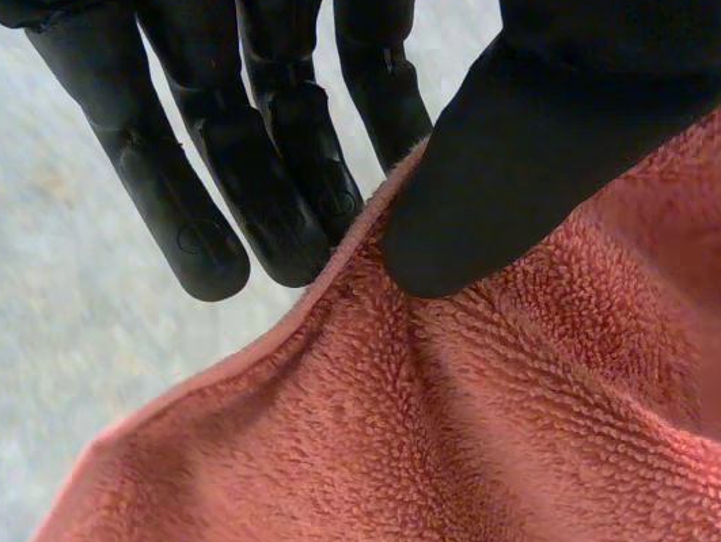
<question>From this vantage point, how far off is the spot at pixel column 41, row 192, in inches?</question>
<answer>22.2</answer>
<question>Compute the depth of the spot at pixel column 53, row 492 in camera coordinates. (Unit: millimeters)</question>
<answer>549</answer>
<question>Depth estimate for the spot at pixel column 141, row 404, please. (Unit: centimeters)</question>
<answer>58.3</answer>
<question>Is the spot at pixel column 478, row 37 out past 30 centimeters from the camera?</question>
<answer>yes</answer>
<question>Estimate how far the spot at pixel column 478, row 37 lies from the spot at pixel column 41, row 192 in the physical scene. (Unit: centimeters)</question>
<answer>59.0</answer>
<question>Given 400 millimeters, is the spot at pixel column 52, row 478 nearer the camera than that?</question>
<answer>no</answer>
